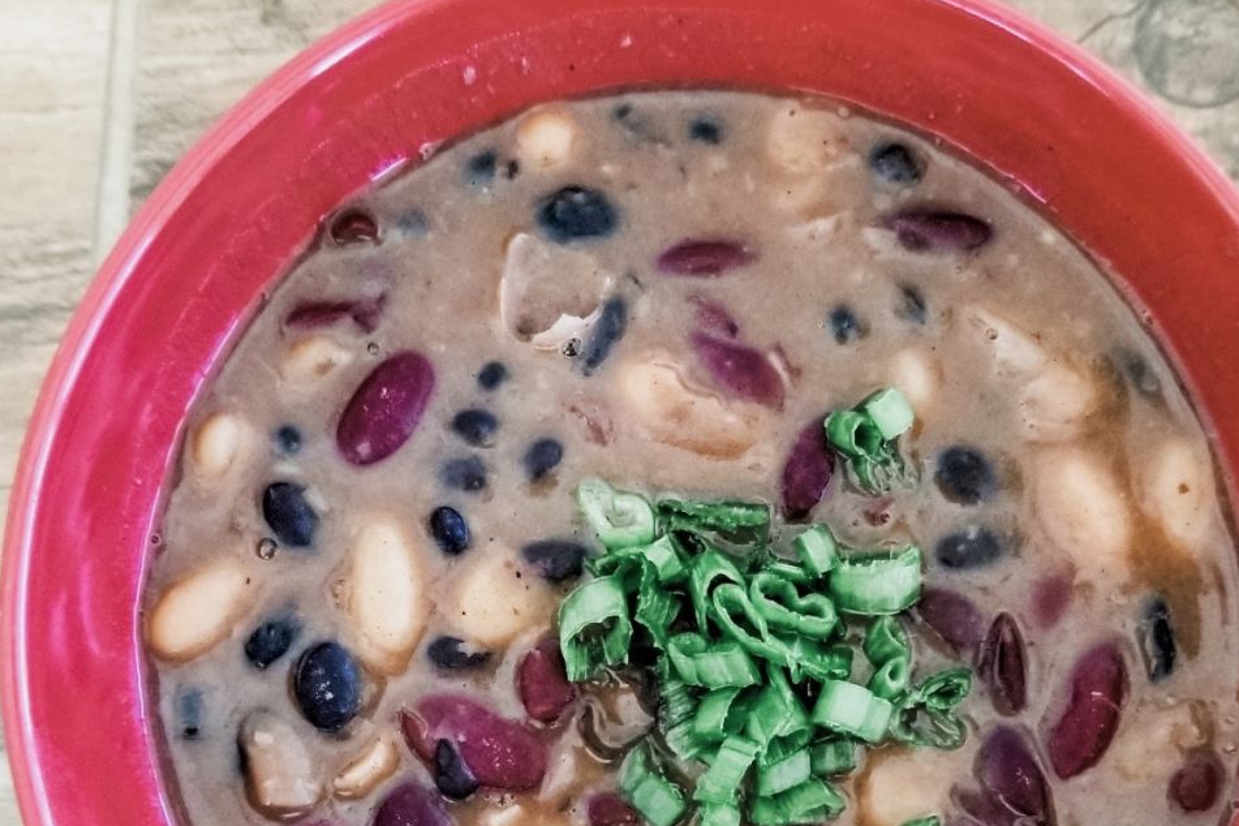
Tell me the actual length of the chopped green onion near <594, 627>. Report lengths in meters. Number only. 0.011
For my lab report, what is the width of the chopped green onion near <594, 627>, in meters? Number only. 0.008
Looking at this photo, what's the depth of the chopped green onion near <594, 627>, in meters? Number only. 0.262
